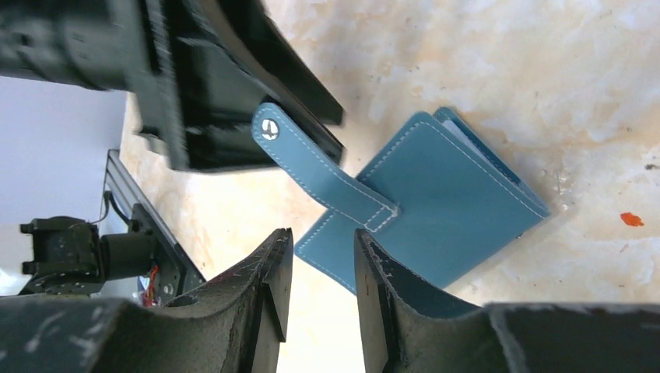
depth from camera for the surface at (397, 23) 21.2 cm
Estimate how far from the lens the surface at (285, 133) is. 15.4 cm
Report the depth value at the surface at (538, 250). 15.8 cm
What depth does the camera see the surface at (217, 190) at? 37.1 cm
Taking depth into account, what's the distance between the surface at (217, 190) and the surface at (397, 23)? 25.4 cm
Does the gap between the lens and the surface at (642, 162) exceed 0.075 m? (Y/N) Y
